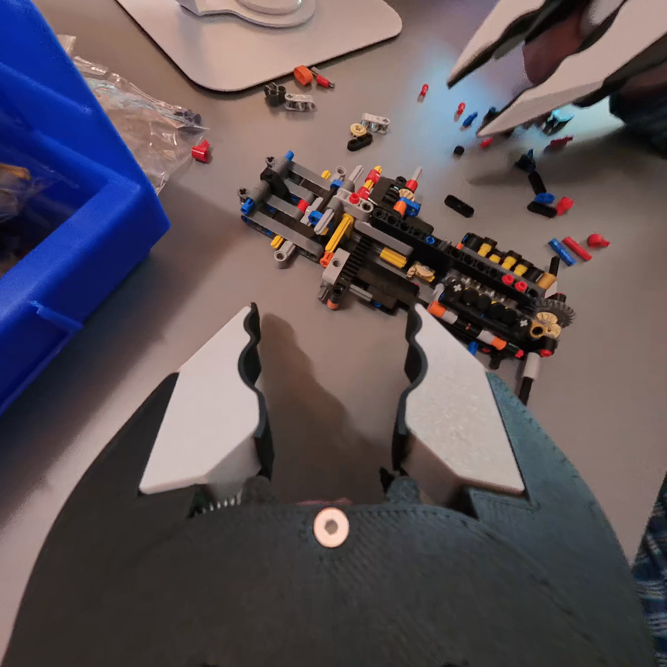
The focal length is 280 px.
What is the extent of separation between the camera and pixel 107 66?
8.08 inches

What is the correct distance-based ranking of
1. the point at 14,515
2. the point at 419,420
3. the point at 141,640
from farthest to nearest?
the point at 14,515 → the point at 419,420 → the point at 141,640

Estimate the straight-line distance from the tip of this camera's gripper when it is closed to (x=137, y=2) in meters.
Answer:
0.306

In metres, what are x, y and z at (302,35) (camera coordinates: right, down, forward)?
(-0.028, -0.263, 0.247)

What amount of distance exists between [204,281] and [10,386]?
0.295 ft

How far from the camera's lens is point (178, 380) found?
8.6 centimetres

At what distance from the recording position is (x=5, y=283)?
0.098m

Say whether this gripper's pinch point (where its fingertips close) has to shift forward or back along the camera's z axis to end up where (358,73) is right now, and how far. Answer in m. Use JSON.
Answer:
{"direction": "forward", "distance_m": 0.097}

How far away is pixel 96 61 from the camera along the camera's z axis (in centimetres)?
20.5

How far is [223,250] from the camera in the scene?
17.3 centimetres

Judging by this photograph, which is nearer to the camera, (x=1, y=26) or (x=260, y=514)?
(x=260, y=514)

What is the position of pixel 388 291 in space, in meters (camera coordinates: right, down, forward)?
(0.033, -0.025, 0.170)

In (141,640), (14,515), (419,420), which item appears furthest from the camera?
(14,515)

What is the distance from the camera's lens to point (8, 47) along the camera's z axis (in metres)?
0.086

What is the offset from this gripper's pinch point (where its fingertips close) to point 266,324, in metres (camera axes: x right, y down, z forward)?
(-0.039, 0.011, 0.010)

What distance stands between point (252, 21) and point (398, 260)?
0.821 feet

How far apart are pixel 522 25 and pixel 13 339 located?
0.967ft

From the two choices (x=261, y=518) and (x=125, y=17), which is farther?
(x=125, y=17)

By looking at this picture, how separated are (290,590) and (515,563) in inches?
1.41

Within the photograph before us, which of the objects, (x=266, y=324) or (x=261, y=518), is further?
(x=266, y=324)

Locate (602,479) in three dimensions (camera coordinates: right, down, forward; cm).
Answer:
(15.6, 8.5, 16.3)

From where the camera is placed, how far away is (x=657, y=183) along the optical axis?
263 millimetres

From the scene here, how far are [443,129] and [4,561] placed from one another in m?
0.375

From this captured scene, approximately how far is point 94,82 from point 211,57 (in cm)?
8.8

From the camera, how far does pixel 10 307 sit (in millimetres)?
96

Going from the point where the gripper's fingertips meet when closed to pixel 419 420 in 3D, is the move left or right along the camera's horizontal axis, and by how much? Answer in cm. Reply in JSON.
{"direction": "right", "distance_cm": 2.2}

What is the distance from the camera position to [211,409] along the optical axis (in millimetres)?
76
